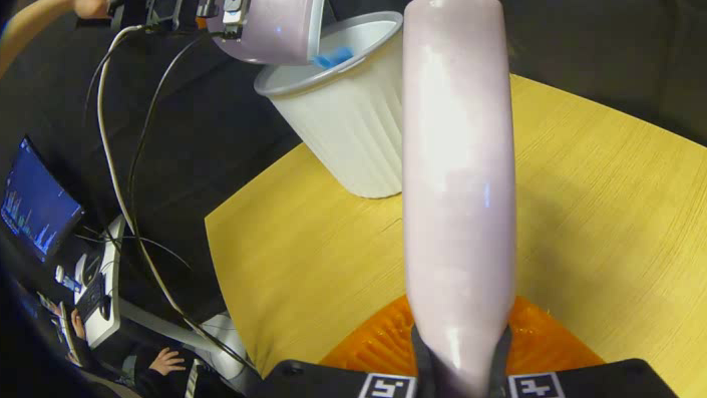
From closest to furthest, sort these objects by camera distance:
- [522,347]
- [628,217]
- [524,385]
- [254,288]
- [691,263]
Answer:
1. [524,385]
2. [522,347]
3. [691,263]
4. [628,217]
5. [254,288]

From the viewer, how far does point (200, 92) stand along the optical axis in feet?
2.147

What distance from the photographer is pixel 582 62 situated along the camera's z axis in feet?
1.022

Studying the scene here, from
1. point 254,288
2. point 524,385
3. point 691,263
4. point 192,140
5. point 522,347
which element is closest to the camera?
point 524,385

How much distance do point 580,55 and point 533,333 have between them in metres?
0.416

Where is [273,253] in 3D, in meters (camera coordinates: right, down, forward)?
(-0.119, 0.089, 0.454)

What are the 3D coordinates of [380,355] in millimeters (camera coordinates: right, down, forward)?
(5, 58, 95)

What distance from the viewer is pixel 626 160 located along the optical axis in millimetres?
272

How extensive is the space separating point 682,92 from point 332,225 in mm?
489

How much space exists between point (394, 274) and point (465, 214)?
10.64 inches

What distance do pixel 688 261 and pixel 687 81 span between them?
9.26 inches

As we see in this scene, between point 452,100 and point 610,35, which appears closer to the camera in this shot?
point 452,100

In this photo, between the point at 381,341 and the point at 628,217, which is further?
the point at 628,217

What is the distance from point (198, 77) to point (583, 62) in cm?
75.7

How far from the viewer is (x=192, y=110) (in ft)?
2.184

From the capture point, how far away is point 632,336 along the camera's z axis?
7.13 inches

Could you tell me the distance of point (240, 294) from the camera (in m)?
0.446

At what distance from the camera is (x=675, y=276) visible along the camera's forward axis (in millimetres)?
180

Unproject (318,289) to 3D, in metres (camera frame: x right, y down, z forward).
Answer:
(-0.048, 0.125, 0.383)

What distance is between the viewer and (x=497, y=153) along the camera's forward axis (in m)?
0.091

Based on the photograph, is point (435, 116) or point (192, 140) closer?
point (435, 116)

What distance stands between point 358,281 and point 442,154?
29.6 cm

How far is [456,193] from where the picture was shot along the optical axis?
0.094 meters
